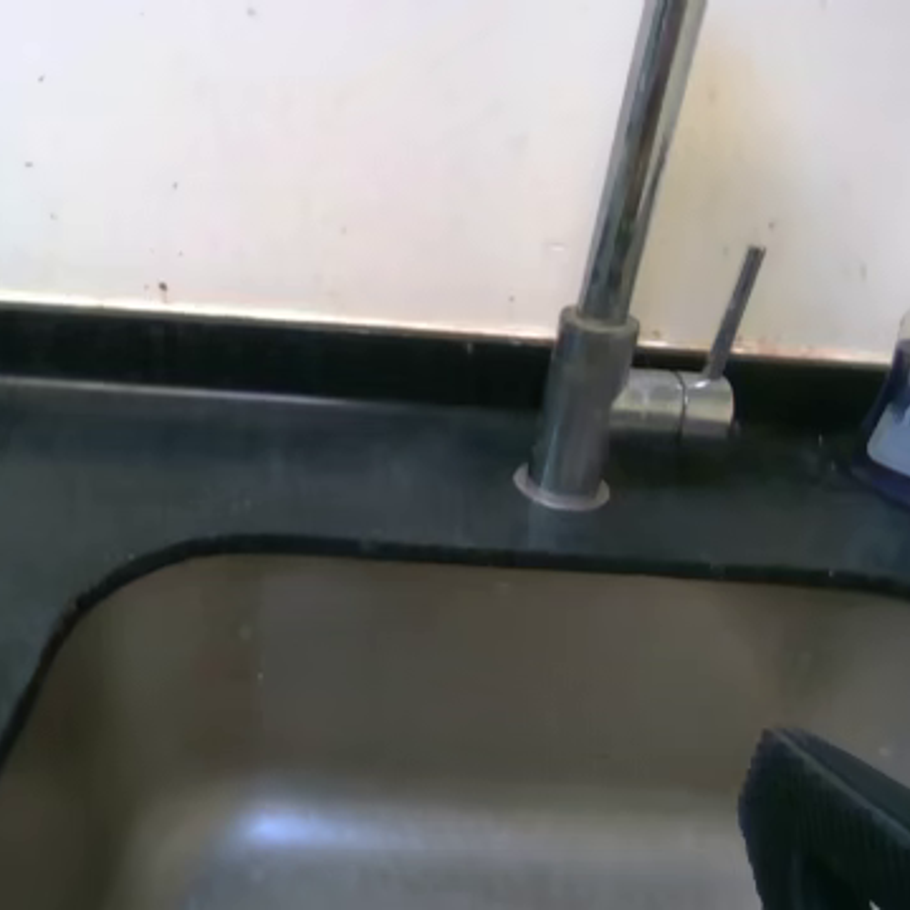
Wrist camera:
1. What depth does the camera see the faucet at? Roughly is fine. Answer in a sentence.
Seen from the camera, the faucet lies at a depth of 40 cm.
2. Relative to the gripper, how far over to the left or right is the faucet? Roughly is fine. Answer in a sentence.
For the fingers to line up with the faucet, the hand should shift 16 cm to the right.
